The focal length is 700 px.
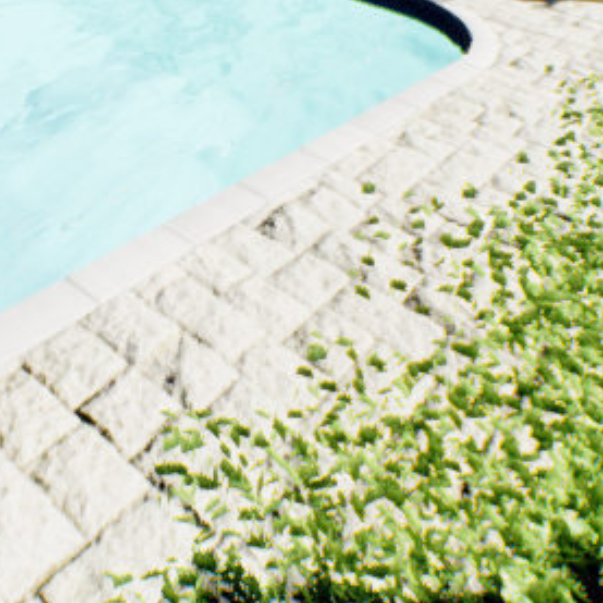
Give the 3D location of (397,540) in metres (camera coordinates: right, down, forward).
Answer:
(0.37, 0.97, 3.32)

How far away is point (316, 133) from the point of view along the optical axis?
12.7 metres

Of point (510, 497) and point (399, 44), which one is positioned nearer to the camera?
point (510, 497)

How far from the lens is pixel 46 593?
2838 millimetres

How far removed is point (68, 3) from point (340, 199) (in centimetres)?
1129

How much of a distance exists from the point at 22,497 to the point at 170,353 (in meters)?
1.08

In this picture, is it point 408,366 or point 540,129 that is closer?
point 408,366

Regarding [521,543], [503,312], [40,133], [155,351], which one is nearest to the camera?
[521,543]

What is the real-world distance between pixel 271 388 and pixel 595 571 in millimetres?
1560

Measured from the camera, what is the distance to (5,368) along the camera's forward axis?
3546mm

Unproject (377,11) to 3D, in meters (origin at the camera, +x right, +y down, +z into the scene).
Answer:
(1.24, -4.65, 10.84)

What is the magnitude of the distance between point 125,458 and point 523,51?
7686mm

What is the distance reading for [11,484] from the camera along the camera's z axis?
3.11 m

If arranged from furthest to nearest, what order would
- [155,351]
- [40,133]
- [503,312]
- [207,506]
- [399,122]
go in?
[40,133] → [399,122] → [503,312] → [155,351] → [207,506]

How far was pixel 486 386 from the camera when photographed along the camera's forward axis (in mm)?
4086

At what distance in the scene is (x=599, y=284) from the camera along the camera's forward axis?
5.11 m

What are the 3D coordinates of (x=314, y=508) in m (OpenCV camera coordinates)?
(0.03, 0.86, 3.31)

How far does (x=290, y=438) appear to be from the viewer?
11.9 feet

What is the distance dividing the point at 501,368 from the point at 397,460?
1.02 metres

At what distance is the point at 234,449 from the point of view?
3.51m

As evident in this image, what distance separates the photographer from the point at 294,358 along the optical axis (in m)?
4.04

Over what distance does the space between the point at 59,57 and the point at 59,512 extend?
12439mm

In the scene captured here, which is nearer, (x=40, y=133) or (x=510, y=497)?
(x=510, y=497)
